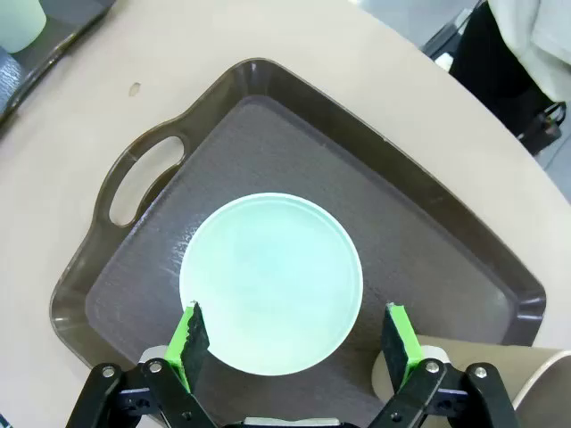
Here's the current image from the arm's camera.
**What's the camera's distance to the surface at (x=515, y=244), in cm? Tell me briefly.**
28.4 centimetres, roughly.

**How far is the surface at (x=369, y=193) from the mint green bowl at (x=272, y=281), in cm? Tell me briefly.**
About 12.1 centimetres apart.

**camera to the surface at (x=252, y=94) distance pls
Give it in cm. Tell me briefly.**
Estimated at 26.7 centimetres.

